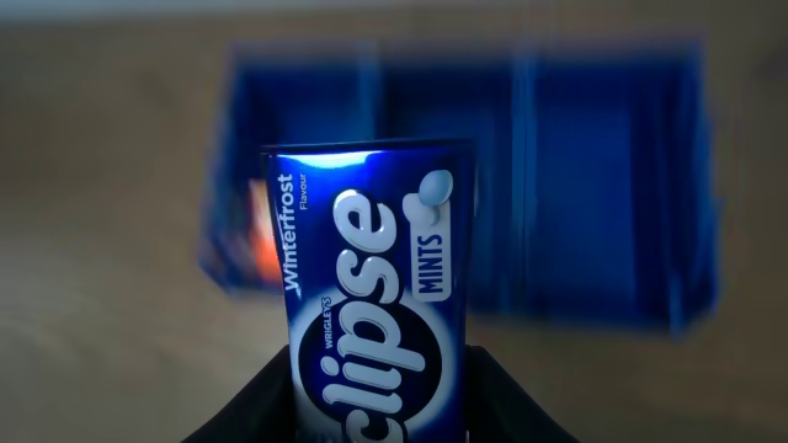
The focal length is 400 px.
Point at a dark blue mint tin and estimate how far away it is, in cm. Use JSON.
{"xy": [373, 198], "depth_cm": 6.4}
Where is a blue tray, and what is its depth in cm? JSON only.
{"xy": [595, 229], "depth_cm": 30.1}
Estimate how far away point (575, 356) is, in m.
0.288
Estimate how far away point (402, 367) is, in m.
0.065
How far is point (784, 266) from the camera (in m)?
0.282
